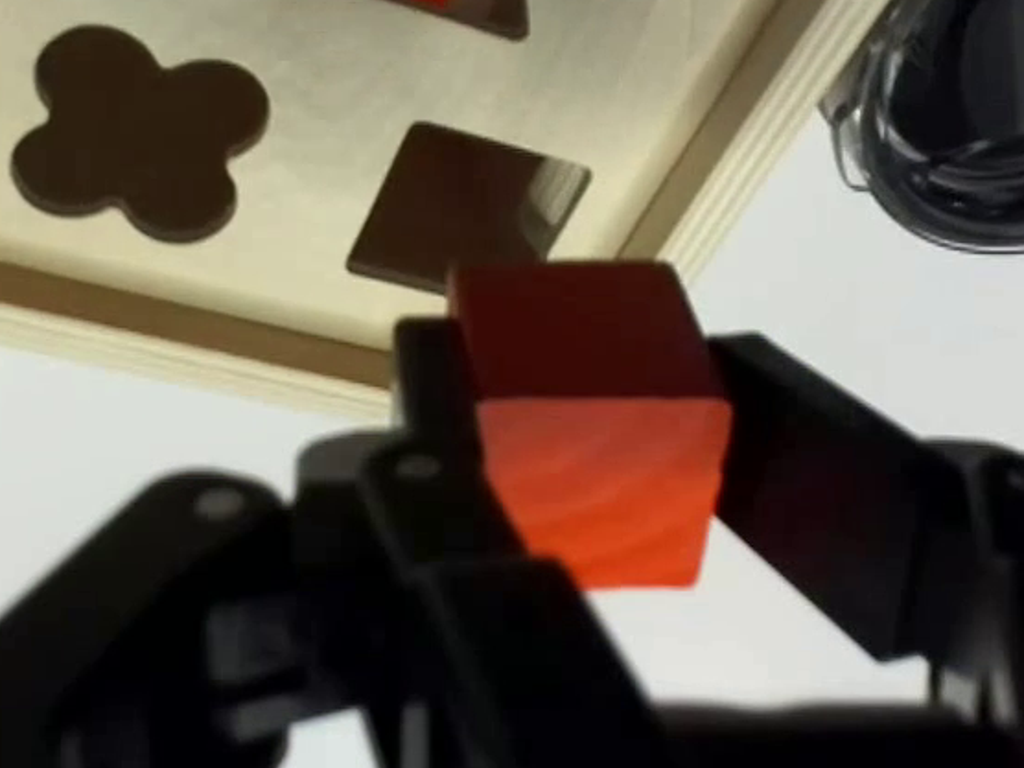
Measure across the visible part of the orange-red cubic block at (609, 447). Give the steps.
True size ≈ 4.2 cm
Edges: (569, 263), (640, 588)
Size in pixels = sqrt((640 - 569)^2 + (588 - 263)^2) = 333 px
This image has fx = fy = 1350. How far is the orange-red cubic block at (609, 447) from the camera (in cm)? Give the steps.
Depth = focal length * true size / size in pixels = 1350 * 4.2 / 333 = 17.0 cm
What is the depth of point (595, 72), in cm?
22.5
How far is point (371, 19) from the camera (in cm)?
21.3
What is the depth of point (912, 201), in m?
0.243
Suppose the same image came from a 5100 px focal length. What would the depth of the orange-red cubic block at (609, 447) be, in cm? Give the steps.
Depth = focal length * true size / size in pixels = 5100 * 4.2 / 333 = 64.3 cm
